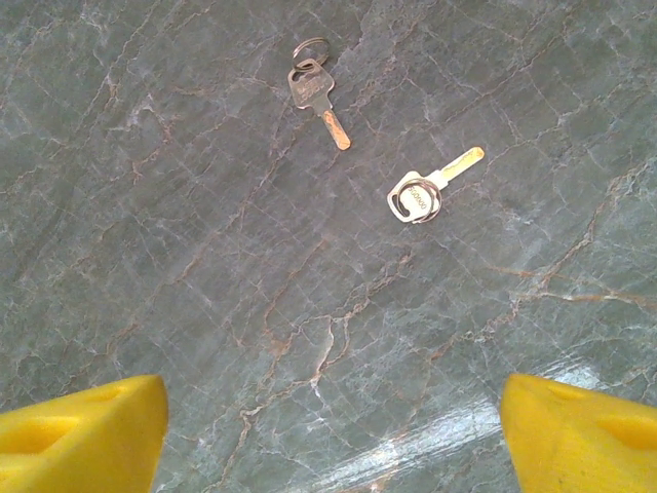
### How do I reposition the tool tip sideways and up or down so it's aimed at the silver key @ (x=311, y=89)? Report lengths in mm. Digits only. Count right and up as positive.
-12, 52

### How far away does the silver key @ (x=311, y=89) sit from the point where this was shot? Report lengths in mm. Digits only.
217

